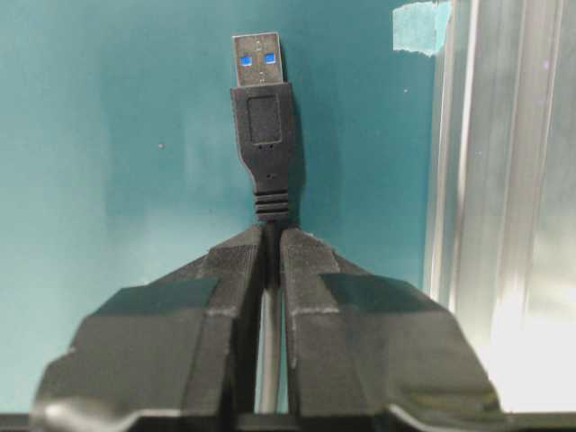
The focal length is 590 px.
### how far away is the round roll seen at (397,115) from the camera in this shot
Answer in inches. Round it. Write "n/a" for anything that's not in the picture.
n/a

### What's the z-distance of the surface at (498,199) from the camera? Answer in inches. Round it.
5

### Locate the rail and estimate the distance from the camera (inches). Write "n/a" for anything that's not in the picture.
(503,180), 5 inches

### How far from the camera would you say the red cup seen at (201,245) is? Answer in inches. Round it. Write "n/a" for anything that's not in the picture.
n/a

